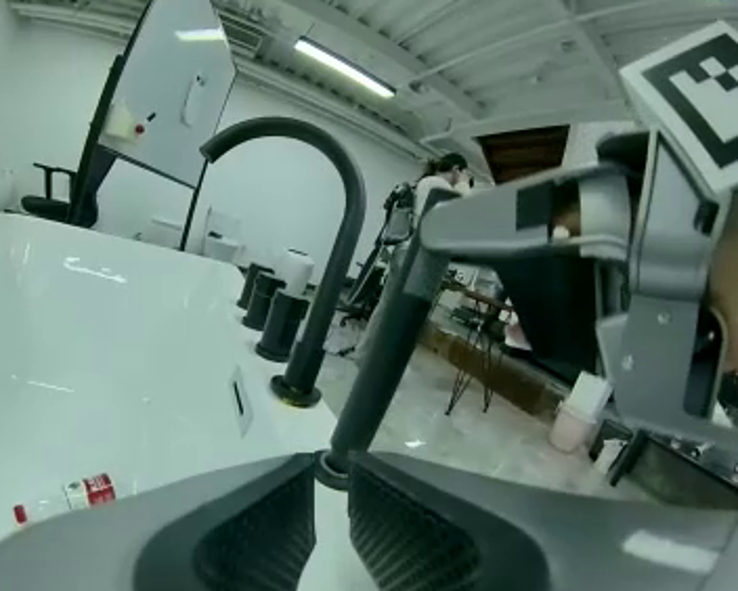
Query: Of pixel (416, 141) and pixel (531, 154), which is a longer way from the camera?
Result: pixel (416, 141)
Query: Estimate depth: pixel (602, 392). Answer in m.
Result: 1.94 meters
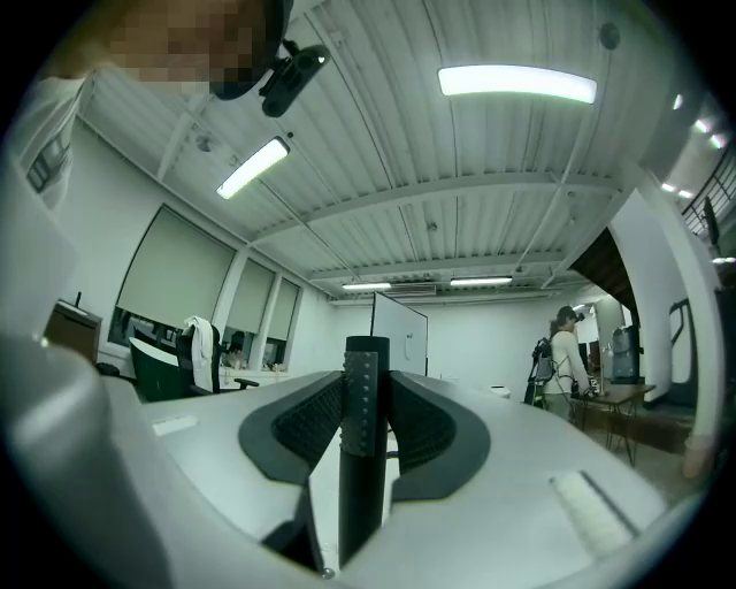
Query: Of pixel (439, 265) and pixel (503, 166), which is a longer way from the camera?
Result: pixel (439, 265)
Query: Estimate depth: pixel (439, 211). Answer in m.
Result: 1.98 meters
